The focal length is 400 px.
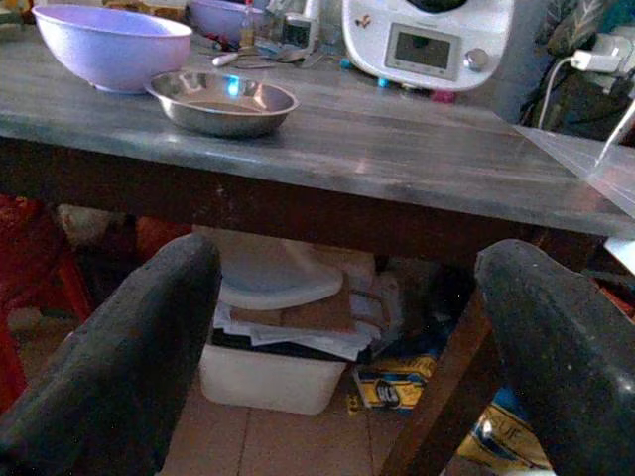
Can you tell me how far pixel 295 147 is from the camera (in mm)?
372

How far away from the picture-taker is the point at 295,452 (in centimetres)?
80.4

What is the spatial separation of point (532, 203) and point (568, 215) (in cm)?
3.6

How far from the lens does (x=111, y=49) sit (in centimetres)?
35.5

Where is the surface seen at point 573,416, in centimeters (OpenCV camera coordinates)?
(4.2, 3.0, 6.5)

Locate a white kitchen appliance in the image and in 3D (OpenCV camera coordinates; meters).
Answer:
[428,39], at (0.185, -0.322, 0.675)

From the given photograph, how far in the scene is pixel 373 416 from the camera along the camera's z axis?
0.896 metres

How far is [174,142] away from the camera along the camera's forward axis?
13.25 inches

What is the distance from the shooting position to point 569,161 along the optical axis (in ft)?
1.705

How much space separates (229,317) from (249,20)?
54.0 centimetres

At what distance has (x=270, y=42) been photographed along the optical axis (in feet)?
2.462

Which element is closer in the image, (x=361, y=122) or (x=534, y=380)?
(x=534, y=380)

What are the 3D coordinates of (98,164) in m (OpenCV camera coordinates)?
(-0.192, -0.058, 0.351)

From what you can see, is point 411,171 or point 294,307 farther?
point 294,307

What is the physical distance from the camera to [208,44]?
695 millimetres

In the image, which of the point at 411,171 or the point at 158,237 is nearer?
the point at 411,171

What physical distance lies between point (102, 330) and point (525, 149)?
563mm

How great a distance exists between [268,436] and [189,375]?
841 millimetres
